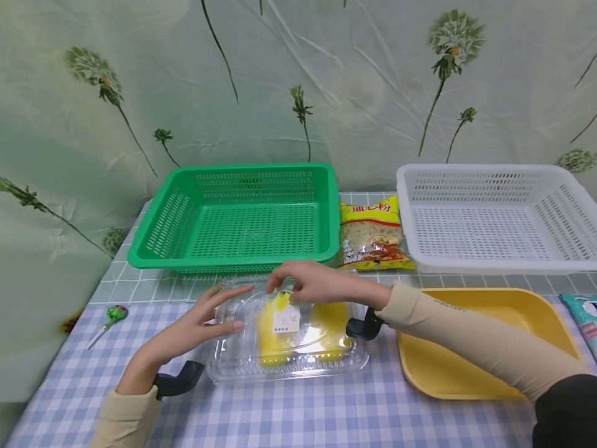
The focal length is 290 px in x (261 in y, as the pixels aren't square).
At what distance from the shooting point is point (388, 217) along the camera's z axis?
1.876 ft

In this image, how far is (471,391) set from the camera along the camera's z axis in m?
0.382

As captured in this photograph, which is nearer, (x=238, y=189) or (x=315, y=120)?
(x=315, y=120)

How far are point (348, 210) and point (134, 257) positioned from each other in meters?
0.394

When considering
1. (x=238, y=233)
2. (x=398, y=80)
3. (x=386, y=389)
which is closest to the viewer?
(x=386, y=389)

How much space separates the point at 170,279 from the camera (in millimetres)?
590

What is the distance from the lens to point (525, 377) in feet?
0.852

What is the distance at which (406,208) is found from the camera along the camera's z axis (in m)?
0.522

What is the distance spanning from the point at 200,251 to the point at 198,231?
2.25 inches

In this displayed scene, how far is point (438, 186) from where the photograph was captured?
0.607 meters

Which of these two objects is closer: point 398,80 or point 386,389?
point 386,389

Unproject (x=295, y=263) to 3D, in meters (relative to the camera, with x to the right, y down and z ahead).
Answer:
(-0.003, 0.060, 0.398)

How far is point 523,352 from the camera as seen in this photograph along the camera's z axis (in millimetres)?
273

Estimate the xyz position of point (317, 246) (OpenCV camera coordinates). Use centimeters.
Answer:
(4.0, 5.0, 59.1)

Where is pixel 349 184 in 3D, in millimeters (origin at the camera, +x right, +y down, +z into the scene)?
(126, -108, 714)

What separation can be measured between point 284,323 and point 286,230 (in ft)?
0.838

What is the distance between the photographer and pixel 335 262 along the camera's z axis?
21.96 inches

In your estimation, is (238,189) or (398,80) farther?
(238,189)

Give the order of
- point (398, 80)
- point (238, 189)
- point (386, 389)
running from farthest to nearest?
point (238, 189) → point (398, 80) → point (386, 389)

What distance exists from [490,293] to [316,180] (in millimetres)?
401

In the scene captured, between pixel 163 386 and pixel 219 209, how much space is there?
1.338ft

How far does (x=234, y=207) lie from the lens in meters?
0.697

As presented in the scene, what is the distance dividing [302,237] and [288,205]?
0.108 meters
